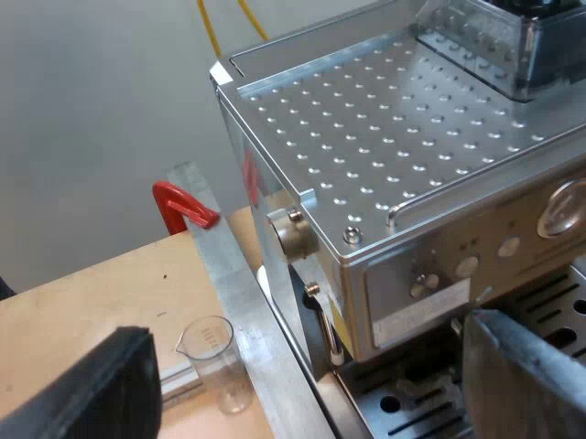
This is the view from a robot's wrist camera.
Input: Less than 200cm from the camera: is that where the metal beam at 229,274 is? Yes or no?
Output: yes
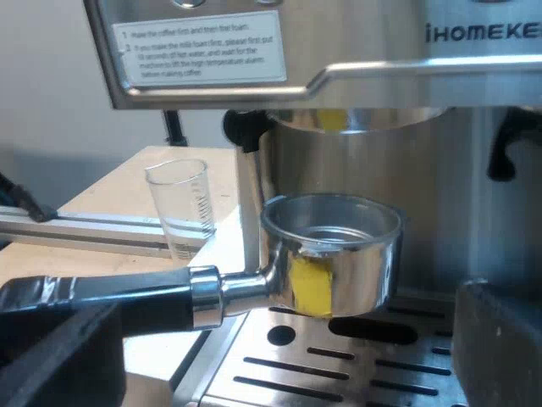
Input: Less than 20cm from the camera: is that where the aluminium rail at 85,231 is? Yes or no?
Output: no
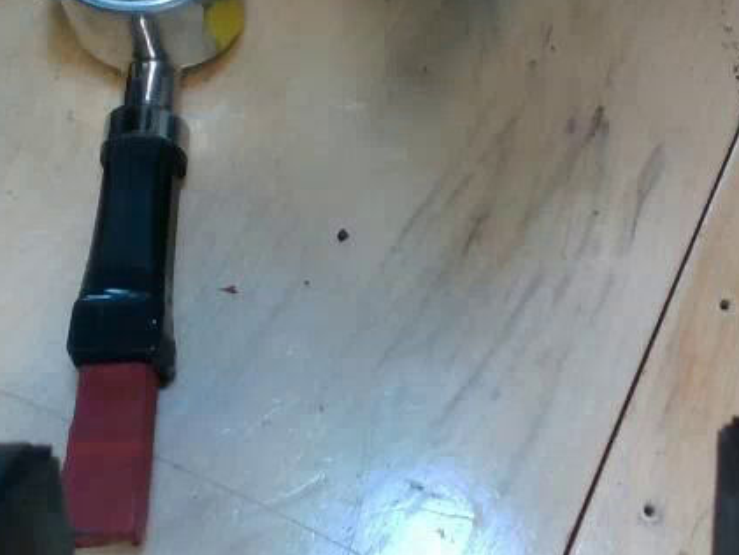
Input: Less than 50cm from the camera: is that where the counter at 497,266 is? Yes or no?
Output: yes
